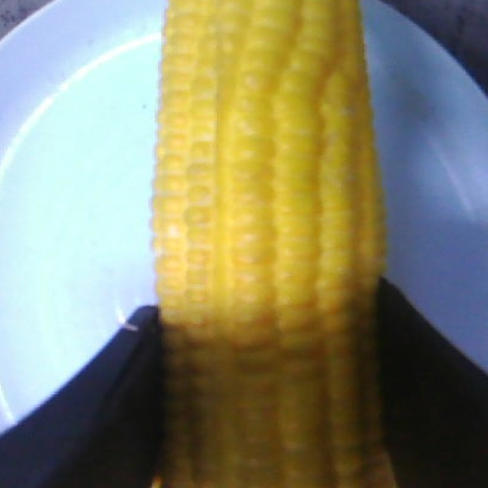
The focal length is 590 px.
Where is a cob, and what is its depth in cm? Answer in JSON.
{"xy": [266, 211], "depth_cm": 10.3}
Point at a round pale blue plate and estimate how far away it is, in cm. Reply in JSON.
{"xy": [39, 223], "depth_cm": 18.8}
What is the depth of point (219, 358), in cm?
9.1
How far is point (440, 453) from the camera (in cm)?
6.6
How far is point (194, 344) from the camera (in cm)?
9.5
